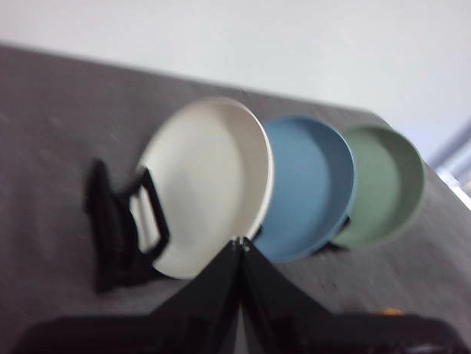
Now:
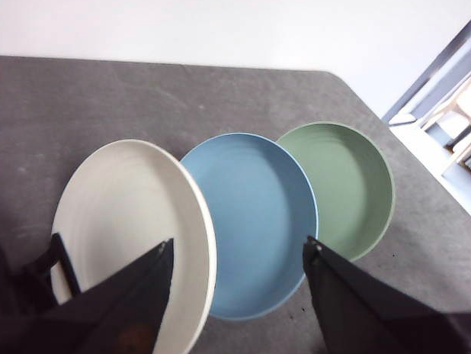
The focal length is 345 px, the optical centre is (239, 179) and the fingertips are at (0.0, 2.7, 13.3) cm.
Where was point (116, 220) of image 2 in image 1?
[192, 166]
